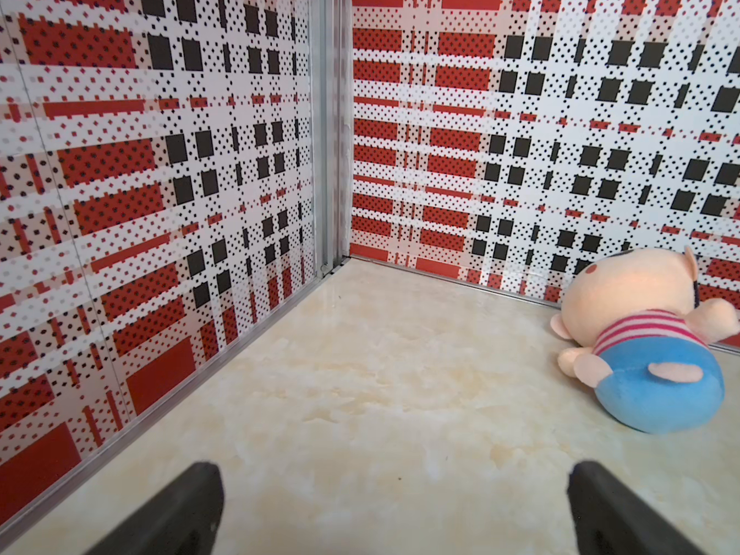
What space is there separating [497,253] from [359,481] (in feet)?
1.206

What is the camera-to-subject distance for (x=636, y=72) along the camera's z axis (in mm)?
386

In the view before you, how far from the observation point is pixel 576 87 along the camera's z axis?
0.413 m

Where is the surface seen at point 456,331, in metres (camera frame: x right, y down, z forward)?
(0.098, 0.058, 0.413)

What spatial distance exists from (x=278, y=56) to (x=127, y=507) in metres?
0.416

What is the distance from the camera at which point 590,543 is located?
8.4 centimetres

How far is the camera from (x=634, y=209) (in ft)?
1.436

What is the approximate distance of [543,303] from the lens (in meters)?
0.476

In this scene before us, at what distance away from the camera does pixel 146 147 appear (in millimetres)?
304

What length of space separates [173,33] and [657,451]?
0.496 m

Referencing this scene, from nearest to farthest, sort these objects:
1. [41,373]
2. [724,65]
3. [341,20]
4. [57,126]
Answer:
[57,126]
[41,373]
[724,65]
[341,20]

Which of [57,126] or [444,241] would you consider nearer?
[57,126]

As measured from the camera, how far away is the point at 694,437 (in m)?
0.296

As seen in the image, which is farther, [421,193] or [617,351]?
[421,193]

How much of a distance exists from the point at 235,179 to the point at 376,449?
29.5cm

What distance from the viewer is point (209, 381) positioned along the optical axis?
33.6 cm

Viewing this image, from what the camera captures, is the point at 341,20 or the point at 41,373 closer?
the point at 41,373

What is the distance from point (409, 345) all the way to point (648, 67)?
1.243 feet

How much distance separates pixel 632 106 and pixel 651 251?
171mm

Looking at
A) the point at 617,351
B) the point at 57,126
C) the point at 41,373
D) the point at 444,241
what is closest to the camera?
the point at 57,126

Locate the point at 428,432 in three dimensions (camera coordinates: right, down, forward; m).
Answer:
(0.047, 0.116, 0.293)

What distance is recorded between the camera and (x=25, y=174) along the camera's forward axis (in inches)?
9.36

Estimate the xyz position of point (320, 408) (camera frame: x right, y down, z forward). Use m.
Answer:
(-0.040, 0.103, 0.311)
